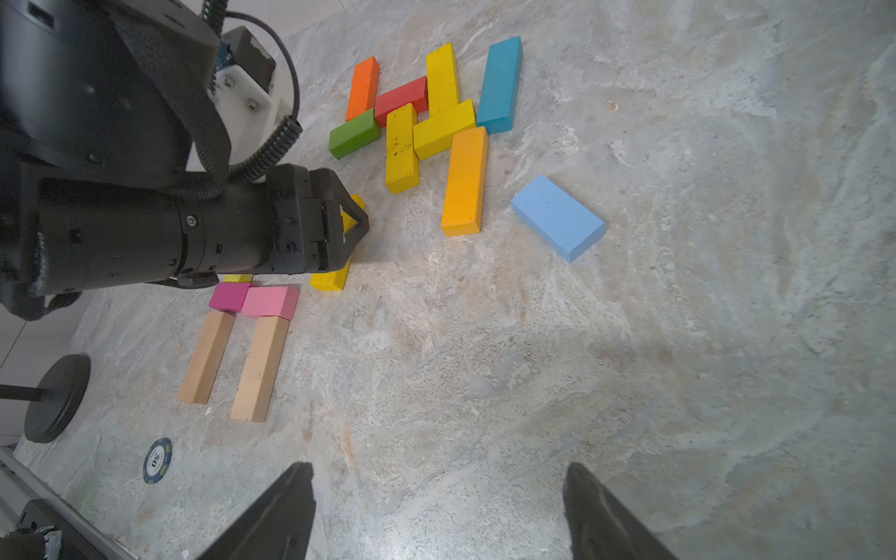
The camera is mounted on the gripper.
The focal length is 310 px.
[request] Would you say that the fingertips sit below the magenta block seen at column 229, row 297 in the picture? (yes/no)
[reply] Yes.
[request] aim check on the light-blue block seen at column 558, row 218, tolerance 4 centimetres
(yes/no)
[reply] no
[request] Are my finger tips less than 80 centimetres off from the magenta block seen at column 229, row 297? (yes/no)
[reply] yes
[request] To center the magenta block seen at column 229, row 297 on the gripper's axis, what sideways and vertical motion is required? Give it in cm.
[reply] Shift 23 centimetres left and 7 centimetres down.
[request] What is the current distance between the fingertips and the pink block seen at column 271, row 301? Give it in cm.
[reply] I estimate 28 centimetres.
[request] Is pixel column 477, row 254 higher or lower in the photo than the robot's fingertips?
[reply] In the photo, pixel column 477, row 254 appears higher than the robot's fingertips.
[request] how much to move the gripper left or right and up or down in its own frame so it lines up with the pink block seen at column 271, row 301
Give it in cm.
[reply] It's 16 centimetres left and 6 centimetres down in the gripper's frame.
